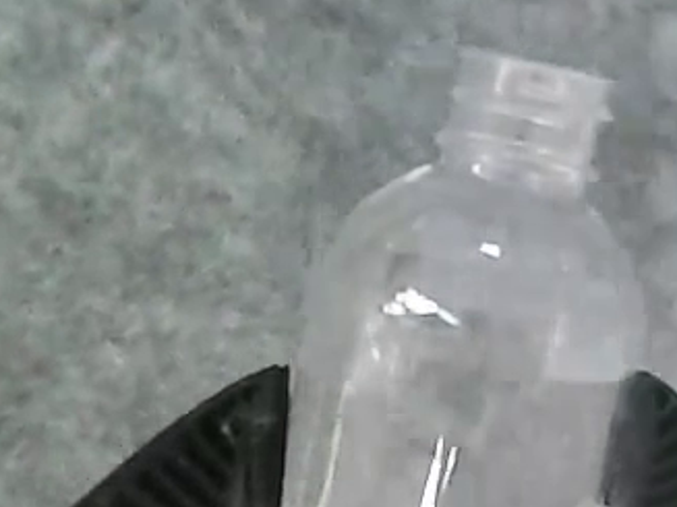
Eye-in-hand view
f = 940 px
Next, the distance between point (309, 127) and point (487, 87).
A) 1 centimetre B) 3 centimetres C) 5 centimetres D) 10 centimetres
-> B) 3 centimetres
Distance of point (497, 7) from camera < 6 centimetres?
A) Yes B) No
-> B) No
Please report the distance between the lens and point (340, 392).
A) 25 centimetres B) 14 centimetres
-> B) 14 centimetres
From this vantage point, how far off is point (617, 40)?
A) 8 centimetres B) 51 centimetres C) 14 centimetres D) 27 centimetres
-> C) 14 centimetres
